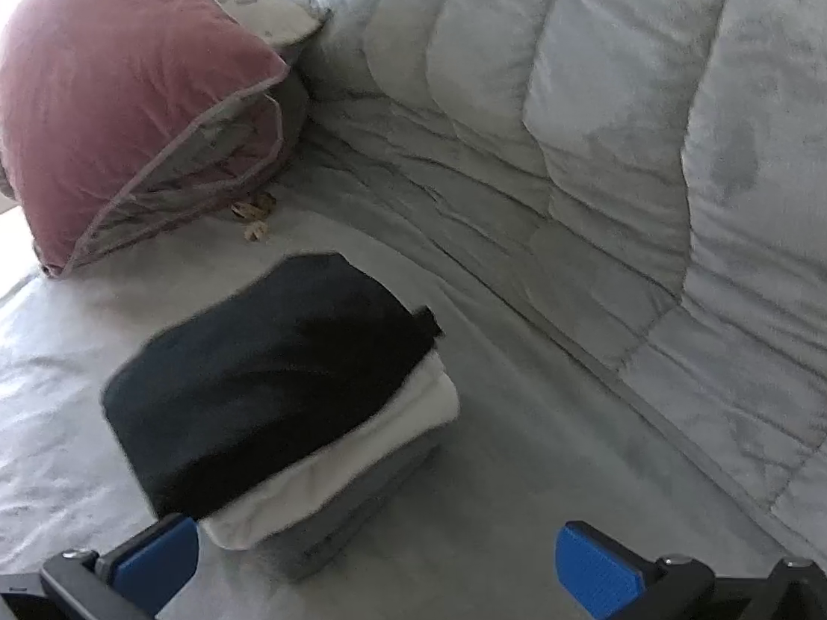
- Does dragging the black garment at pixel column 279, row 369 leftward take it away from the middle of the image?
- Yes.
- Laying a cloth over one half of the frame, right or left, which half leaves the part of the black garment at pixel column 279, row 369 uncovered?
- Right.
